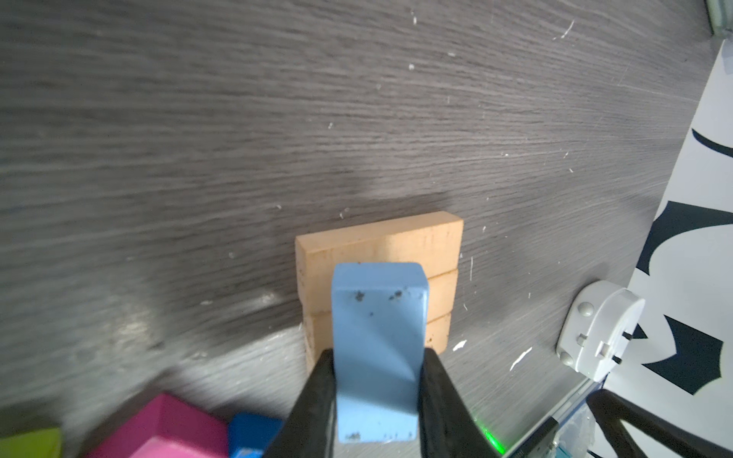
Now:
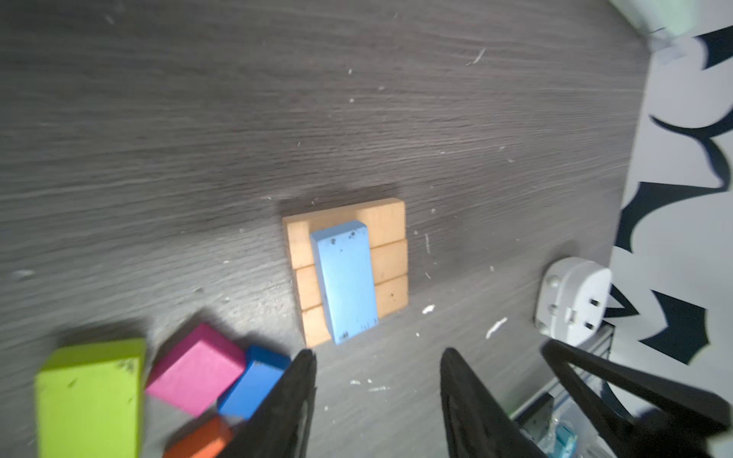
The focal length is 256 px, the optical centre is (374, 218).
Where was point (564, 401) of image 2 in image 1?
[564, 423]
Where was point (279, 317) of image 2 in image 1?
[281, 371]
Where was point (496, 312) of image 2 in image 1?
[523, 343]
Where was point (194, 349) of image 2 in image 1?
[146, 447]
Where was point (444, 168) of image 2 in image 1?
[504, 175]
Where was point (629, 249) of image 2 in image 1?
[647, 271]
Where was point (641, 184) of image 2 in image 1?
[669, 204]
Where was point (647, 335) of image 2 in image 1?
[653, 360]
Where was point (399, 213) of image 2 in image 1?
[456, 236]
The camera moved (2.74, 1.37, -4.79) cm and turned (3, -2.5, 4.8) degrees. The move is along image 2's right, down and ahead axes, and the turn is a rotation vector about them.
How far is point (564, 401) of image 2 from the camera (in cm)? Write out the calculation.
Match in image 1: (564, 423)
Lens distortion: small, but non-square pixels can throw off triangulation
Estimated depth: about 41.4 cm
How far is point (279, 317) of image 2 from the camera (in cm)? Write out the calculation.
Match in image 1: (281, 371)
Lens distortion: small, but non-square pixels can throw off triangulation
Estimated depth: about 15.4 cm
